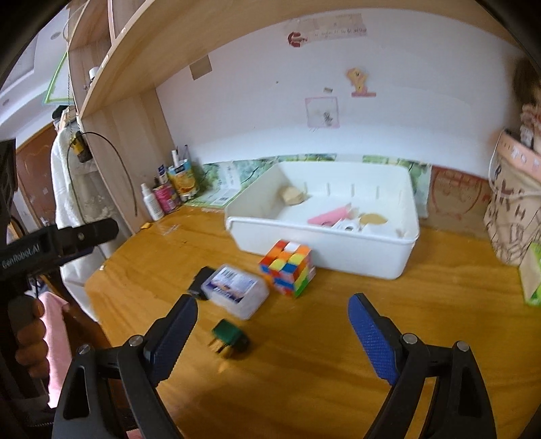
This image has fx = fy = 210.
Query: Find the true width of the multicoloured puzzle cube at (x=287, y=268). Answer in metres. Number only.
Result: 0.072
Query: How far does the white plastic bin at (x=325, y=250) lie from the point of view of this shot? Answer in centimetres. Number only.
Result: 29.0
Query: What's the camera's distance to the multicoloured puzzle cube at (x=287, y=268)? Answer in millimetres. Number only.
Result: 267
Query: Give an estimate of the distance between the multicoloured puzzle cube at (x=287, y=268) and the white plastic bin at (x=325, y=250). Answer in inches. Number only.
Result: 2.5
